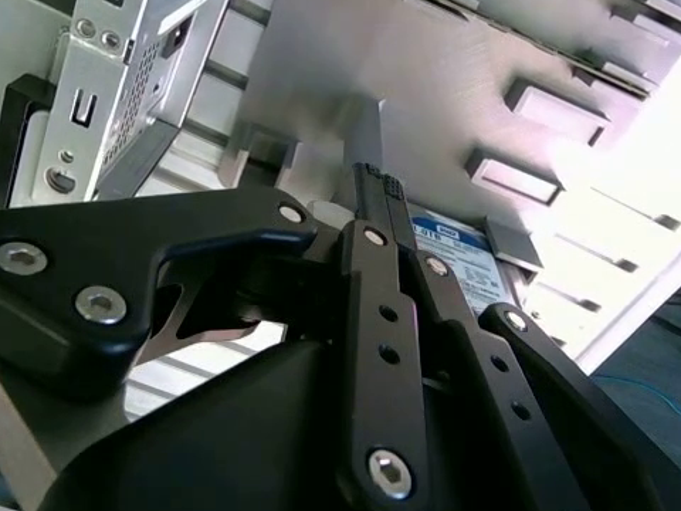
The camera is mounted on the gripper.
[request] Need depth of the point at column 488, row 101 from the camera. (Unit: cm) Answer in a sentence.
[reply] From the viewpoint of this photo, the point at column 488, row 101 is 32.4 cm away.
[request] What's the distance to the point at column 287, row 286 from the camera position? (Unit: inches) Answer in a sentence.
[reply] Looking through the camera, the point at column 287, row 286 is about 4.6 in away.
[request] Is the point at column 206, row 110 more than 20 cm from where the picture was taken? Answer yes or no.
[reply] yes
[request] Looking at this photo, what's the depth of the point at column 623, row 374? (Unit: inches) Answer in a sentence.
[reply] Seen from the camera, the point at column 623, row 374 lies at a depth of 62.7 in.
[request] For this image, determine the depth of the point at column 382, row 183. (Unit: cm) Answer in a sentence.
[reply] The point at column 382, row 183 lies at roughly 17.2 cm from the camera.
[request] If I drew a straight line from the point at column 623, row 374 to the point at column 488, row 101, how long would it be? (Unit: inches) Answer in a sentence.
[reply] The estimated distance from the point at column 488, row 101 to the point at column 623, row 374 is 59.6 in.
